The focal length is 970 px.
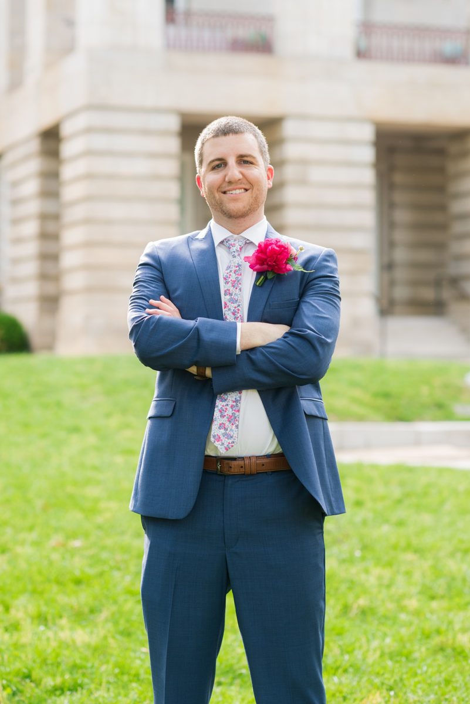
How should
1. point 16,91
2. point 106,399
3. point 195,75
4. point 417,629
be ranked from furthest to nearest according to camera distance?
point 16,91, point 195,75, point 106,399, point 417,629

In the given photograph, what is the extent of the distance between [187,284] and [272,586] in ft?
3.83

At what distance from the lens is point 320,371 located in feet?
11.9

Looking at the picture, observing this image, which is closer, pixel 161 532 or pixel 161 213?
pixel 161 532

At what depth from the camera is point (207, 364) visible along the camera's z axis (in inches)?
139

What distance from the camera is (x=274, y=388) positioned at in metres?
3.62

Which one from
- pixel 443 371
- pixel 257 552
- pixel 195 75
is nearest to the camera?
pixel 257 552

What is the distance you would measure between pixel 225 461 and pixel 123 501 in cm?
474

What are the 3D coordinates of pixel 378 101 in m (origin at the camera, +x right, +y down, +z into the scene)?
(3.04, -5.31, 20.66)

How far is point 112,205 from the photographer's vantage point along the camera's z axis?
65.2 feet

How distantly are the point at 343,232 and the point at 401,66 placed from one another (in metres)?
3.75

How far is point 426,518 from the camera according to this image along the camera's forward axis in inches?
312

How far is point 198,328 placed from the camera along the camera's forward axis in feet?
11.6

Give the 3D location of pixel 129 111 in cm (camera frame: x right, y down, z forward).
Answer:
(-214, -488, 1975)

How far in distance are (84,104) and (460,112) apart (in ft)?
26.7

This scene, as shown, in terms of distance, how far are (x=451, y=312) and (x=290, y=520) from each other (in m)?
20.0

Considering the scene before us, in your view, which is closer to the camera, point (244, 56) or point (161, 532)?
point (161, 532)

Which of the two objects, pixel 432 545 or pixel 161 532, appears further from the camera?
pixel 432 545

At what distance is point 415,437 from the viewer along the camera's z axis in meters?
12.5

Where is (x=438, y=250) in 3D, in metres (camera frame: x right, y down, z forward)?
(5.10, -2.55, 24.34)

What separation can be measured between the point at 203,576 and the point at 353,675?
72.9 inches

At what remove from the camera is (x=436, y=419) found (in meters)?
13.6

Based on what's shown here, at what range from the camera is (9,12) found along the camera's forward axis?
25.4m
